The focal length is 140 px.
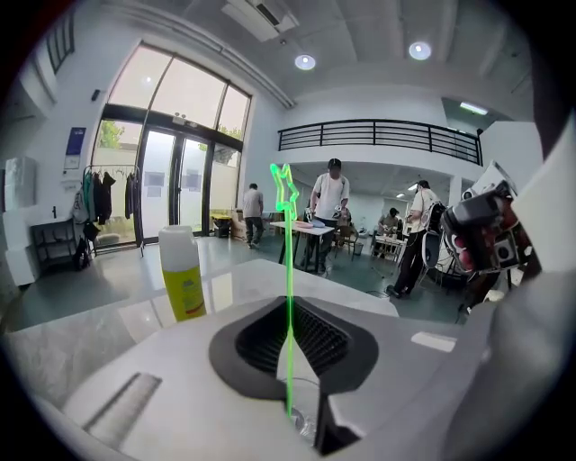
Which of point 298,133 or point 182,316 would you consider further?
point 298,133

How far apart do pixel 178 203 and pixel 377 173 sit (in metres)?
5.248

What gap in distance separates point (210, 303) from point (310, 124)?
4.788 metres

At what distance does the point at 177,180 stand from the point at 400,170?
207.39 inches

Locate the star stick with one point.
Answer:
(288, 271)

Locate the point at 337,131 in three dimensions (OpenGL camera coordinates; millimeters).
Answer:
(1439, 2795, -3201)

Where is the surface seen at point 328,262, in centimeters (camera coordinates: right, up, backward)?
(80.9, -63.0, -251.3)

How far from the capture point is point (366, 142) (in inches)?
112.93

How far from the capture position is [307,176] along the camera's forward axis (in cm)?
608.2

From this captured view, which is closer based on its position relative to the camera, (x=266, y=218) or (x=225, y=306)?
(x=225, y=306)

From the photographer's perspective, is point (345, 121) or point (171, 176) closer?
point (171, 176)

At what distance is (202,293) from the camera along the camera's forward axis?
183 mm

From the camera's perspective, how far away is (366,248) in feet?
12.989

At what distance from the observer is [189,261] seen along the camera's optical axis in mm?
157

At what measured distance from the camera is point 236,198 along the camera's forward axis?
375.0 cm

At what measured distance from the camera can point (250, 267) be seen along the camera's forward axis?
56.9 cm

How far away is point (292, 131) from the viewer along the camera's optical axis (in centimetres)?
394.4

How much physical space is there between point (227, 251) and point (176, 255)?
8.501ft

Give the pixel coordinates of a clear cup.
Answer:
(305, 422)
